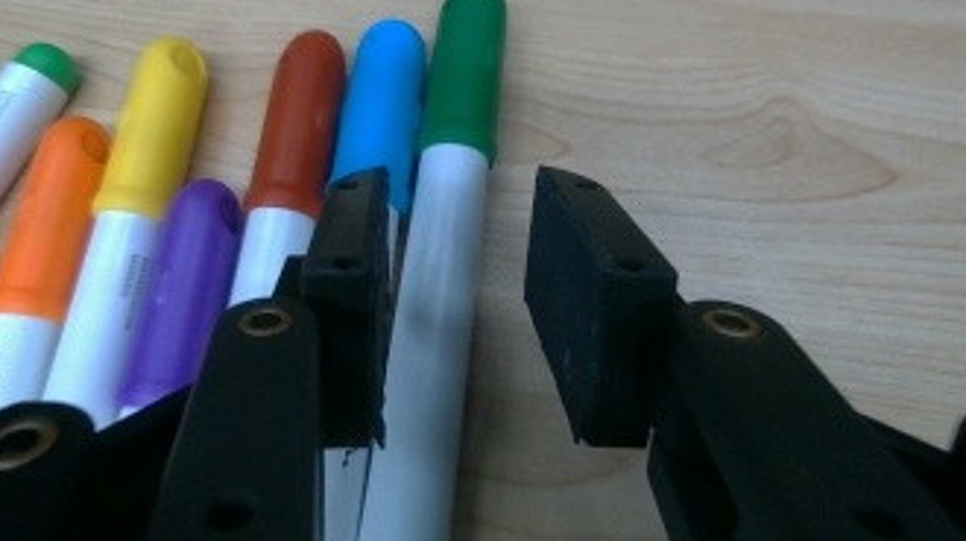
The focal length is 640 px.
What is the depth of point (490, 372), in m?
0.123
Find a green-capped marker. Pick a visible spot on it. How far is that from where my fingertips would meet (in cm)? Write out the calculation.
Where the fingertips would meet: pixel (447, 232), depth ≈ 11.2 cm
Green-capped marker: pixel (443, 226), depth ≈ 12.1 cm
Forward = object depth - fingertip depth = 12.1 - 11.2 = 0.9 cm
Right of the fingertips ≈ 0.0 cm
Down from the fingertips ≈ -0.1 cm
Straight-line distance = √(forward² + right² + down²) = √(0.9² + 0.0² + (-0.1)²) = 0.9 cm
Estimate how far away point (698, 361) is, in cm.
6.4
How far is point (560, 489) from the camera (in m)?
0.114
